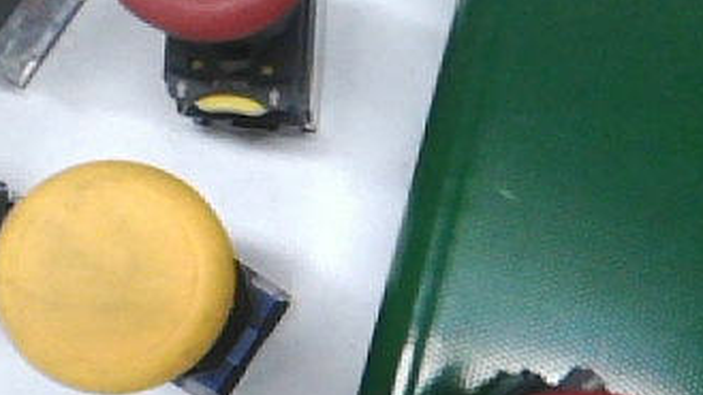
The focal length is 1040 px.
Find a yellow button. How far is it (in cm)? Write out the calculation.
Position in the image: (114, 261)
Edge pixels: (8, 330), (220, 224)
Apparent size = √((220 − 8)² + (330 − 224)²) = 237 px
True size ≈ 3.7 cm
Distance = focal length × true size ÷ apparent size = 1040 × 3.7 ÷ 237 = 16.2 cm
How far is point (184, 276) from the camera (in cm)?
17.0
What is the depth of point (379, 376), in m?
0.180
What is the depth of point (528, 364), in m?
0.178
